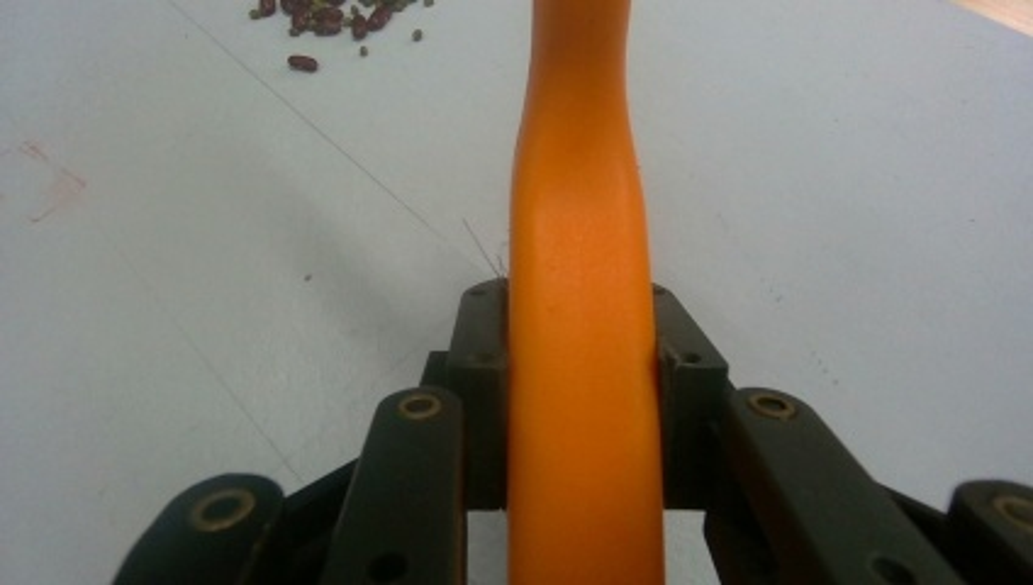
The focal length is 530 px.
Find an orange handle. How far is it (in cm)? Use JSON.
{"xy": [585, 493], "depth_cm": 7.4}
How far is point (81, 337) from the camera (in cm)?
18.5
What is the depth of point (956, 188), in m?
0.226
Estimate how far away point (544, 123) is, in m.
0.095
